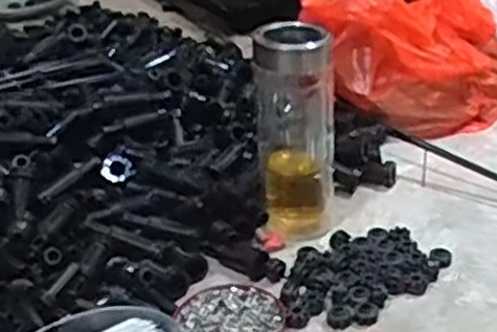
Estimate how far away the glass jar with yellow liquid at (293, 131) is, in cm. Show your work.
Endpoints: (288, 21), (301, 240)
Actual size ≈ 18.6 cm
Apparent size = sqrt((301 - 288)^2 + (240 - 21)^2) = 219 px
Focal length ≈ 750 px
Depth = focal length * actual size / apparent size = 750 * 18.6 / 219 = 63.7 cm
